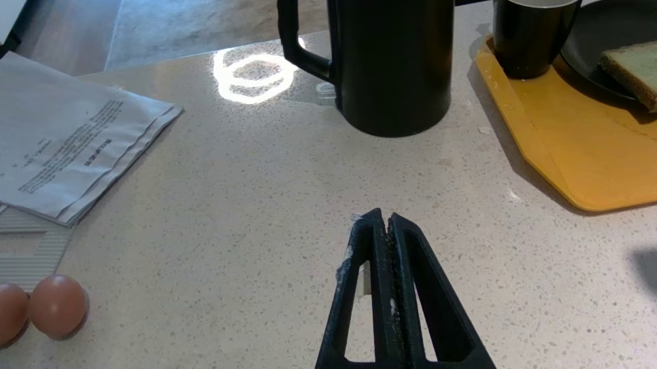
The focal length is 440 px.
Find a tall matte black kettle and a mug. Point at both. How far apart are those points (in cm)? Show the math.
Tall matte black kettle: at (388, 67), depth ≈ 45.2 cm
Mug: at (532, 24), depth ≈ 47.9 cm
Difference across the image ≈ 17.1 cm
Depth difference = 47.9 - 45.2 = 2.7 cm
Straight-line distance = √(difference across the image² + depth difference²) = √(17.1² + 2.7²) = 17.3 cm
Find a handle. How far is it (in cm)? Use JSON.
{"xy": [303, 58], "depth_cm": 50.8}
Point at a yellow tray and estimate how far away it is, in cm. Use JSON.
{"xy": [624, 157], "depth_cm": 46.0}
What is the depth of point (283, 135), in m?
0.547
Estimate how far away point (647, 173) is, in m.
0.444
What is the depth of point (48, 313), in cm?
41.6
